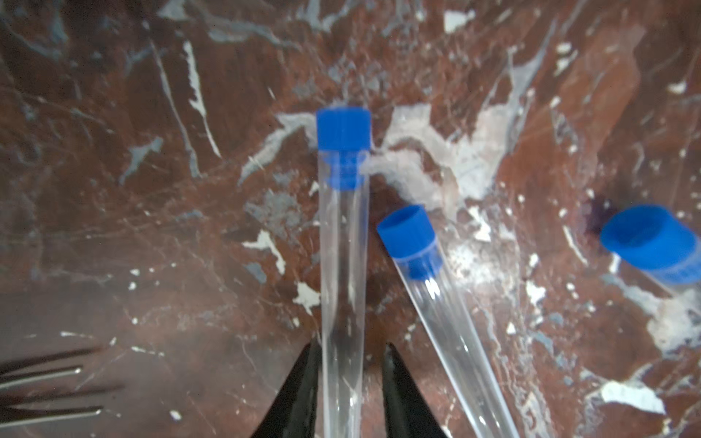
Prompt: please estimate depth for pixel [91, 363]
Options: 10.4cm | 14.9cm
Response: 10.4cm

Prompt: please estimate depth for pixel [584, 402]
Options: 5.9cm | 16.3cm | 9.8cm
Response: 9.8cm

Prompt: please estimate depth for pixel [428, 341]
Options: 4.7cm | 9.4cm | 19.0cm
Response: 9.4cm

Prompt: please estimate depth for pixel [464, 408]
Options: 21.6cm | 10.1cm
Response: 10.1cm

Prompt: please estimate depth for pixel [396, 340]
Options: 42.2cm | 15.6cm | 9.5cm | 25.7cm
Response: 9.5cm

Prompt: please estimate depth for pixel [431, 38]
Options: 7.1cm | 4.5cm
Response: 7.1cm

